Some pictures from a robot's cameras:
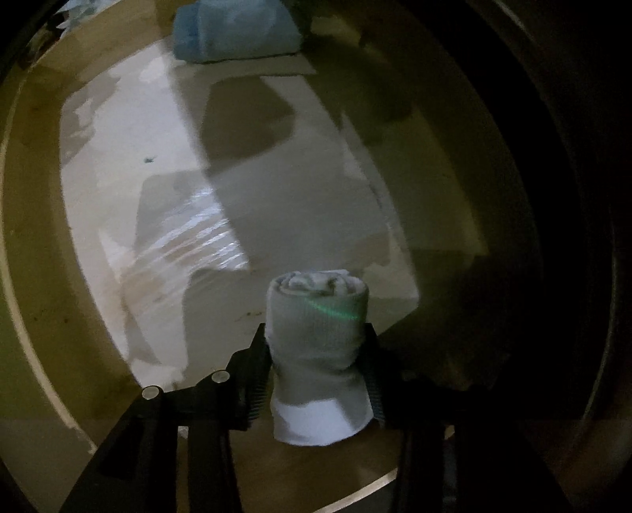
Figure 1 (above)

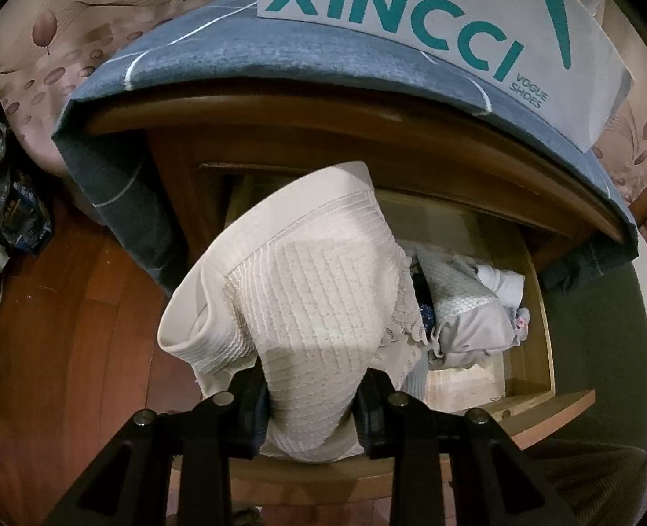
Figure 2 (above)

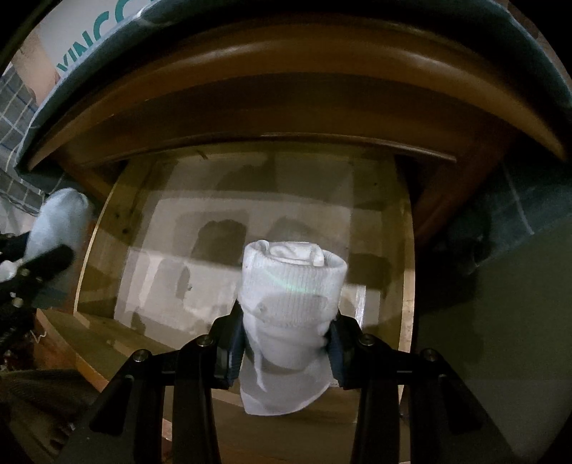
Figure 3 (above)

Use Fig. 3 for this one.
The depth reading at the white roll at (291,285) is 9 cm.
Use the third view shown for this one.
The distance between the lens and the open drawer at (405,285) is 14 cm.
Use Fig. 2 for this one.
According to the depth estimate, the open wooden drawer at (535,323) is 25 cm from the camera.
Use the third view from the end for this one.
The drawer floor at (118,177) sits 12 cm from the camera.
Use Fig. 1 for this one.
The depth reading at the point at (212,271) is 14 cm.
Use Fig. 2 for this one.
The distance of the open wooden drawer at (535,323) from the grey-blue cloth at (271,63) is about 35 cm.
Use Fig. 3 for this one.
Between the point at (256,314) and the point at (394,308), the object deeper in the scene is the point at (394,308).
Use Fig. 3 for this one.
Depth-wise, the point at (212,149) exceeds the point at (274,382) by 20 cm.
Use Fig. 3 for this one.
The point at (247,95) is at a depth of 9 cm.
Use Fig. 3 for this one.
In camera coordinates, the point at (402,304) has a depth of 14 cm.
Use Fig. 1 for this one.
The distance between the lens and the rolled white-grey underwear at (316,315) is 9 cm.
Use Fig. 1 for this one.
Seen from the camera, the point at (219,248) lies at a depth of 14 cm.
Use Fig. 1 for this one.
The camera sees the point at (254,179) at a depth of 14 cm.
